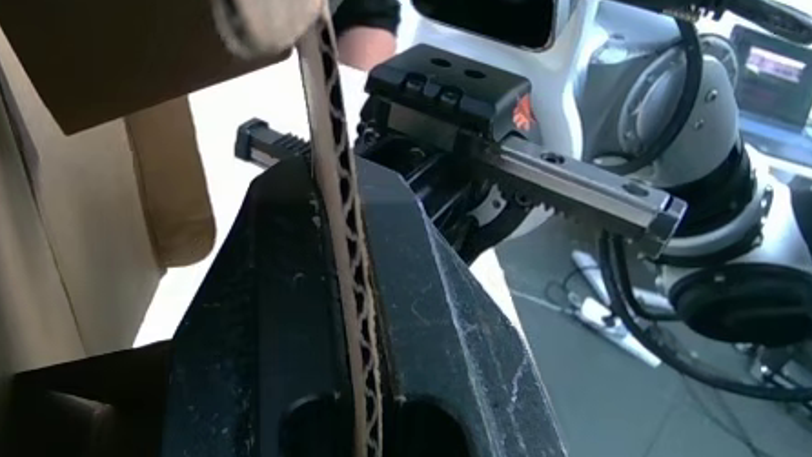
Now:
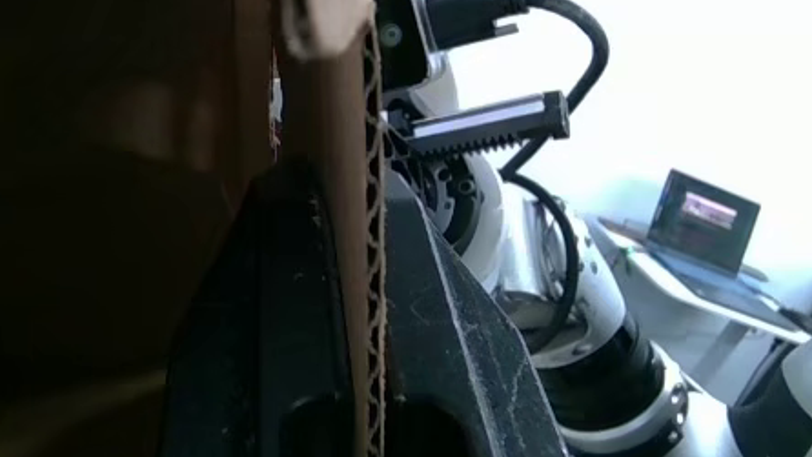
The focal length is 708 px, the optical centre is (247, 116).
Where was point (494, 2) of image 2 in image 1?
moved
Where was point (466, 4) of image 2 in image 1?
moved
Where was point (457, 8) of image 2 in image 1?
moved
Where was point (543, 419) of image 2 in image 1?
on the gripper
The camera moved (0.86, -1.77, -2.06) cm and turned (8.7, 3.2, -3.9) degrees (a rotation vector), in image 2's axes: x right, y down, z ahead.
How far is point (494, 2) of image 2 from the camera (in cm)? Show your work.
Same point in image 1: it moved, so can't triangulate
Depth ≈ 23.6 cm
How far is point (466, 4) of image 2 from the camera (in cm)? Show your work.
Same point in image 1: it moved, so can't triangulate
Depth ≈ 23.9 cm
